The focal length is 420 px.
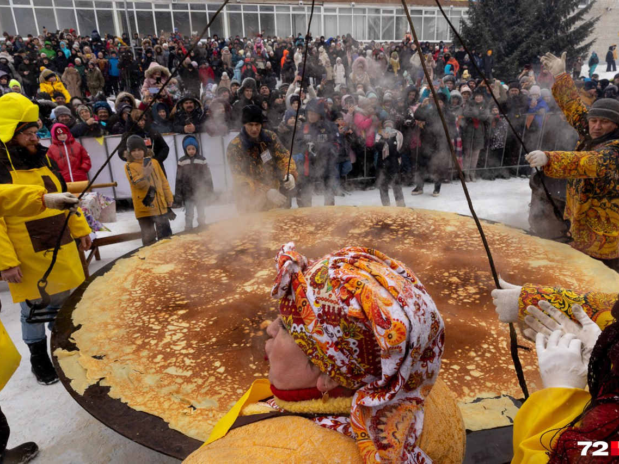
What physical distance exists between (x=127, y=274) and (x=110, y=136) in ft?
14.2

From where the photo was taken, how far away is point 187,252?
134 inches

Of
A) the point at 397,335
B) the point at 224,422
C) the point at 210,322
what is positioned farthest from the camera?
the point at 210,322

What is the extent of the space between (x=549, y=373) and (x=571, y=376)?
0.19ft

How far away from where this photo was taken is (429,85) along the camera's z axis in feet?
4.81

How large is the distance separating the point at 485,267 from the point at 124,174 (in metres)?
5.71

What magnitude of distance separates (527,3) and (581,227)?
52.7ft

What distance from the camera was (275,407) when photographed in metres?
1.08

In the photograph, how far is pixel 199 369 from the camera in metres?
2.04

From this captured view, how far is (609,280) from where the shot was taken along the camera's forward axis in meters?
2.66

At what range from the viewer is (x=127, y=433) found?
1677mm

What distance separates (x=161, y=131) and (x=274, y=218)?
12.1ft

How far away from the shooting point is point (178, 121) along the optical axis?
686 centimetres

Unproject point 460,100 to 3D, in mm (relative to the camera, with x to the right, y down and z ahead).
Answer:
(2899, -2522, 7939)

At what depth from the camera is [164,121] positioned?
6990mm

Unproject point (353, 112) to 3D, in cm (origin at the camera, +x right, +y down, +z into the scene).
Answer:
(80, -218, 761)

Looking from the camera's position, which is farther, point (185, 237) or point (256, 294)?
point (185, 237)

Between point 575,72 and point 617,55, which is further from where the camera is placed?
point 617,55

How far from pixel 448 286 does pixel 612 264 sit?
5.60 feet

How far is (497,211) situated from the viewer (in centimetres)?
673

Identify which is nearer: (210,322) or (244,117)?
(210,322)

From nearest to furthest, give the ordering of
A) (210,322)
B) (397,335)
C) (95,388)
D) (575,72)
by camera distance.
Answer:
(397,335) → (95,388) → (210,322) → (575,72)

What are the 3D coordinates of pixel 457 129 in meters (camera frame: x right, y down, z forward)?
(2.81, -1.94, 7.87)
